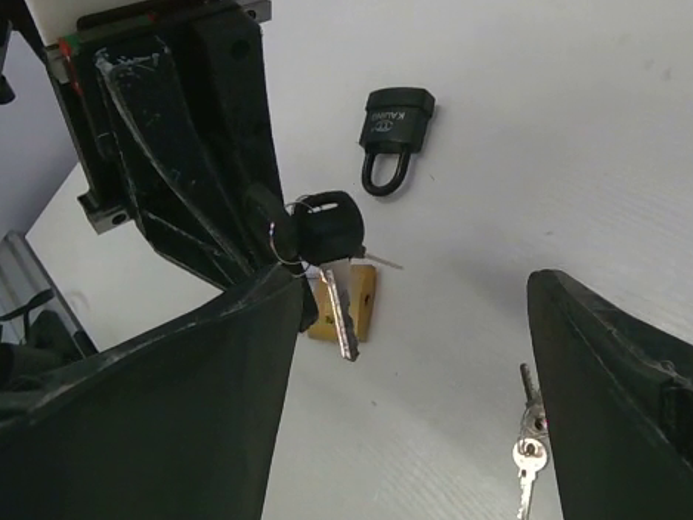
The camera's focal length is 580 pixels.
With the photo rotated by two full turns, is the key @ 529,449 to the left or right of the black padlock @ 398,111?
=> right
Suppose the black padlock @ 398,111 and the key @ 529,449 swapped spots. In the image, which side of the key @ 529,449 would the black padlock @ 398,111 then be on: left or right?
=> right
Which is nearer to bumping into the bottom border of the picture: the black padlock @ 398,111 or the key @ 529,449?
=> the key
